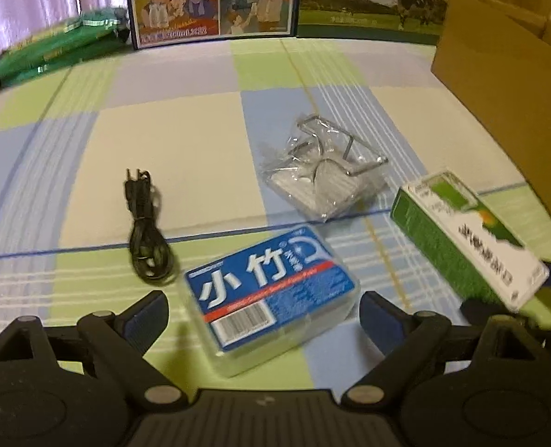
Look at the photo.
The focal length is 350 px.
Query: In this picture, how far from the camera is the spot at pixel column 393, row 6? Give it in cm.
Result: The z-distance from the camera to the spot at pixel column 393, row 6 is 41.1 cm.
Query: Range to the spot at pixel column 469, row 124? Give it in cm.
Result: The camera is separated from the spot at pixel column 469, row 124 by 32.8 cm.
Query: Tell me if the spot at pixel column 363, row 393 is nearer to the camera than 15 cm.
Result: Yes.
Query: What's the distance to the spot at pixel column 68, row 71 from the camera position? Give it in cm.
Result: Along the camera's viewing axis, the spot at pixel column 68, row 71 is 35.4 cm out.
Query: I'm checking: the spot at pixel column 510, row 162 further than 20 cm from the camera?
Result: Yes.
